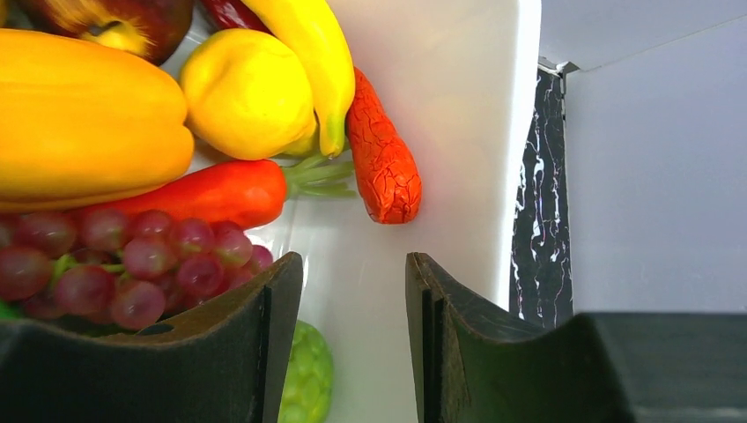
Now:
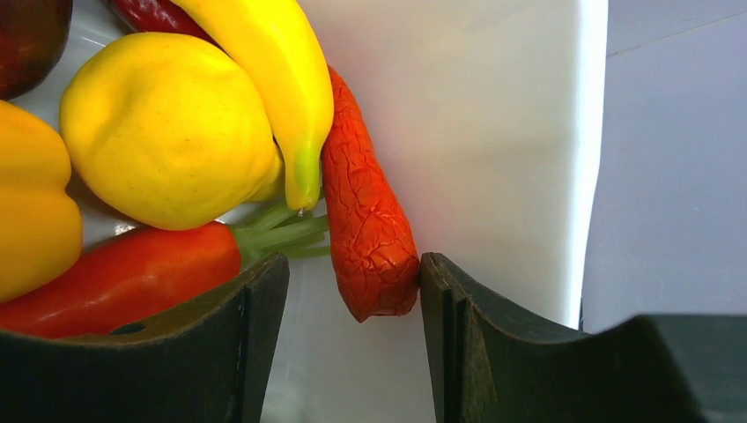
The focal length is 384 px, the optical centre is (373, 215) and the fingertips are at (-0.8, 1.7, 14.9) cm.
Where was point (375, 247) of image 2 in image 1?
[391, 162]
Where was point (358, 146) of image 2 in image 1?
[376, 109]
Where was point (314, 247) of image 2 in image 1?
[340, 182]
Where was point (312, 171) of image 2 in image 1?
[339, 127]
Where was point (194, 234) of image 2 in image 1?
[258, 166]
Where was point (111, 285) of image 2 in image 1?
[203, 192]
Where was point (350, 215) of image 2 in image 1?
[372, 146]
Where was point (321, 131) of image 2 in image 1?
[346, 101]
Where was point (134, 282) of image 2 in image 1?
[218, 191]
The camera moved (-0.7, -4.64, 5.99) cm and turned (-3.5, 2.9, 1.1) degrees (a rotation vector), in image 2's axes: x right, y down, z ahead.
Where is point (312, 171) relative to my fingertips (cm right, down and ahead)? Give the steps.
Same point in image 1: (339, 127)
Lens distortion: small
Without the rotation = (339, 127) rotated by (3.5, -2.9, -1.1) degrees = (317, 102)
Shift in y = 102 - 171 = -69 px
Pixels from centre = 102 - 215 = -113 px
Depth = (focal length · move down - pixels from centre · move ahead) / shift = (384 · (-4.64) - (-113) · 5.99) / (-69) = (-1781.76 - (-676.87)) / (-69) = -1104.89 / (-69) = 16.0 cm
Right of the camera = (x - centre x) · depth / focal length = (312 - 373) · 16.0 / 384 = -2.5 cm
Down from the camera = (y - centre y) · depth / focal length = (171 - 215) · 16.0 / 384 = -1.8 cm
Offset = (right, down, depth) - fingertips = (-2.5, -1.8, 16.0) - (-0.8, 1.7, 14.9) = (-1.7, -3.5, 1.1) cm
Between the fingers? no
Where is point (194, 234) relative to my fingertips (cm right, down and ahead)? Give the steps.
Same point in image 1: (258, 166)
Lens distortion: small
Without the rotation = (258, 166) rotated by (3.5, -2.9, -1.1) degrees = (234, 143)
Shift in y = 143 - 234 = -91 px
Pixels from centre = 143 - 215 = -72 px
Depth = (focal length · move down - pixels from centre · move ahead) / shift = (384 · (-4.64) - (-72) · 5.99) / (-91) = (-1781.76 - (-431.28)) / (-91) = -1350.48 / (-91) = 14.8 cm
Right of the camera = (x - centre x) · depth / focal length = (194 - 373) · 14.8 / 384 = -6.9 cm
Down from the camera = (y - centre y) · depth / focal length = (234 - 215) · 14.8 / 384 = 0.7 cm
Offset = (right, down, depth) - fingertips = (-6.9, 0.7, 14.8) - (-0.8, 1.7, 14.9) = (-6.1, -1.0, -0.1) cm
Between the fingers? no
